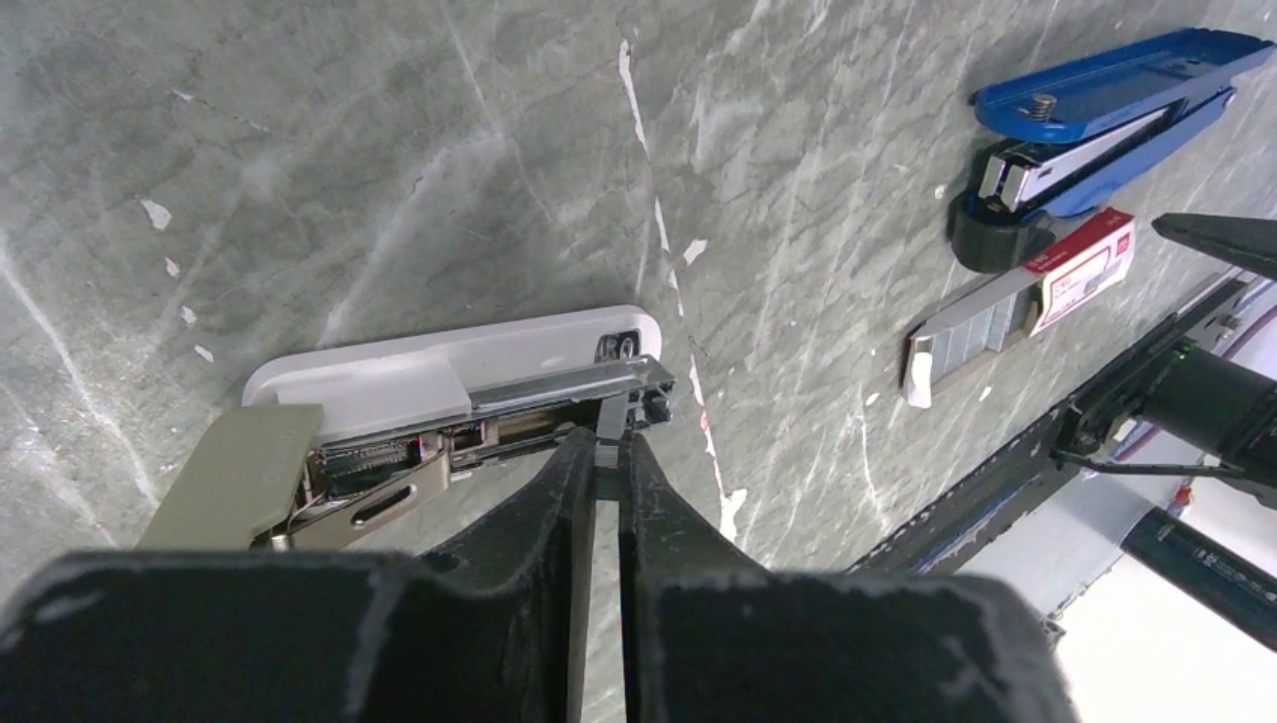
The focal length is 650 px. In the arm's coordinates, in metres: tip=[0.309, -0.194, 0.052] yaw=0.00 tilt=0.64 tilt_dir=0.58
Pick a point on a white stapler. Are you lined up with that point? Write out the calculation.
White stapler: at (452, 369)
Going straight down, the gripper lands at: (585, 414)
Gap right in the picture ≈ -0.026 m
Gap up in the picture ≈ 0.013 m
Picture right, in the arm's axes = (cos(yaw), sin(yaw)) = (cos(0.00), sin(0.00)) = (1.000, 0.000)
Picture up, in the arm's axes = (-sin(yaw), cos(yaw)) = (0.000, 1.000)
Move = gap right × picture right + gap up × picture up = -0.026 × (1.000, 0.000) + 0.013 × (0.000, 1.000) = (-0.026, 0.013) m
New position = tip + move = (0.309, -0.194) + (-0.026, 0.013) = (0.283, -0.181) m
Distance to move = √((-0.026)² + 0.013²) = 0.029 m
Lined up (within 0.02 m)? 0.029 ≥ 0.02, so no
